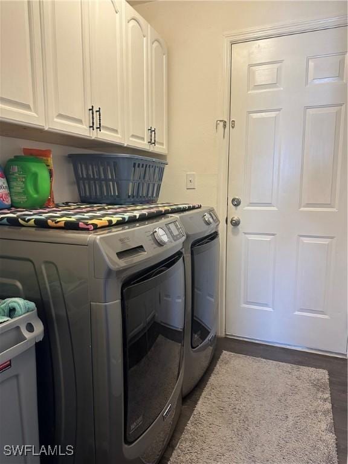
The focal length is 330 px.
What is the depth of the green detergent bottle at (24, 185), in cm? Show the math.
Edges: (27, 155), (27, 208)
Real size ≈ 23.8 cm
Apparent size = 208 − 155 = 53 px
Distance = focal length × real size ÷ apparent size = 330 × 23.8 ÷ 53 = 148.2 cm
